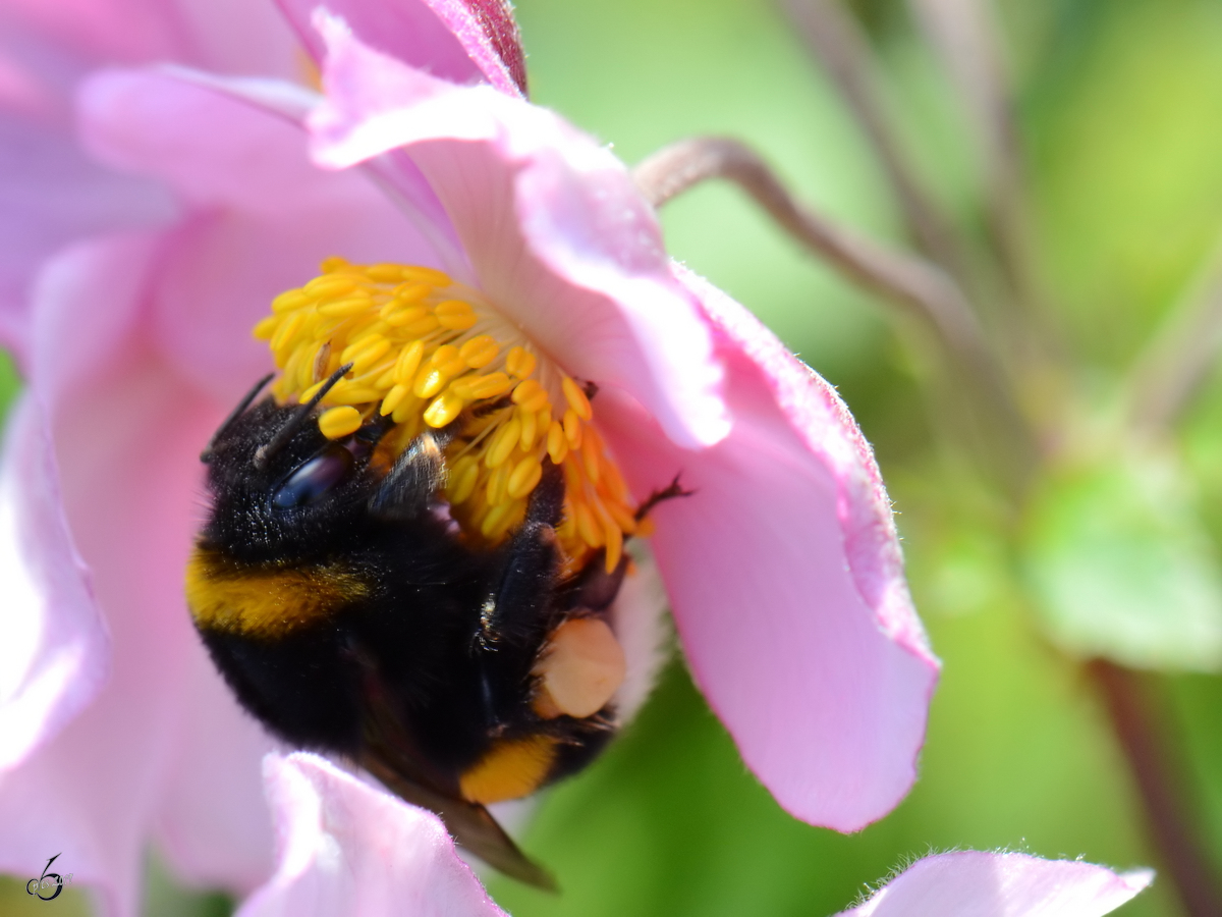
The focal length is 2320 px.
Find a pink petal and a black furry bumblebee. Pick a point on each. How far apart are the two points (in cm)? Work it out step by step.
Pink petal: pixel (788, 581), depth ≈ 7.8 cm
Black furry bumblebee: pixel (396, 615), depth ≈ 7.7 cm
Offset in the image plane ≈ 1.3 cm
Depth offset = 7.8 − 7.7 = 0.1 cm
Straight-line distance = √(offset in the image plane² + depth offset²) = √(1.3² + 0.1²) = 1.3 cm
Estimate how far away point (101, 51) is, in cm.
9.9
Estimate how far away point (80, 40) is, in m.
0.10
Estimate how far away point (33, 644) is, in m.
0.08
